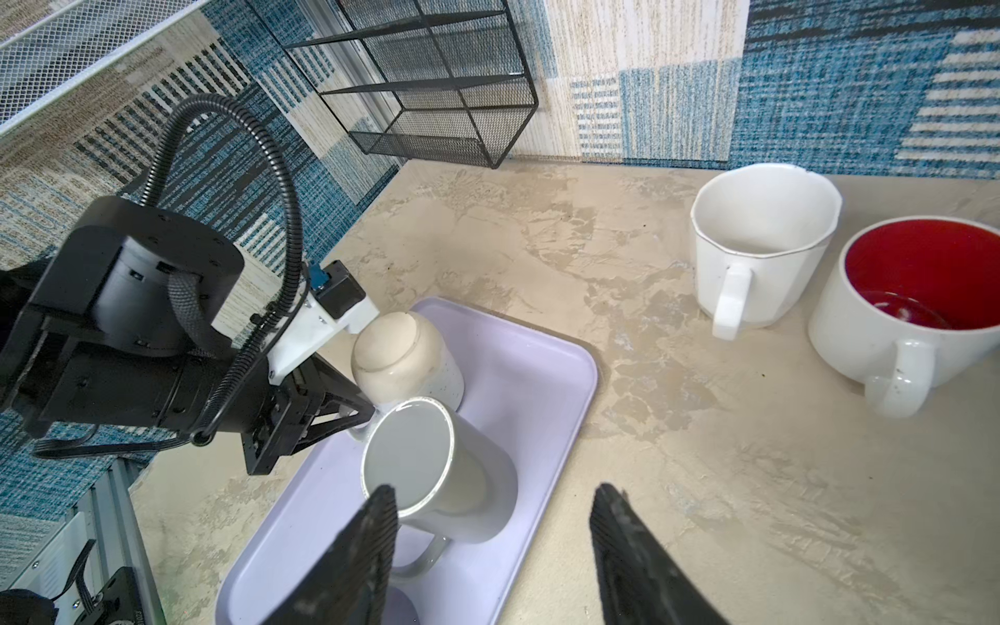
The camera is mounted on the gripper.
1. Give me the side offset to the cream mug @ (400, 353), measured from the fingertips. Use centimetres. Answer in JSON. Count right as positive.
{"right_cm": -8.0}
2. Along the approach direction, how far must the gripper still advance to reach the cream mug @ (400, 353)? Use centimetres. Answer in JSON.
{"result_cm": 20.2}
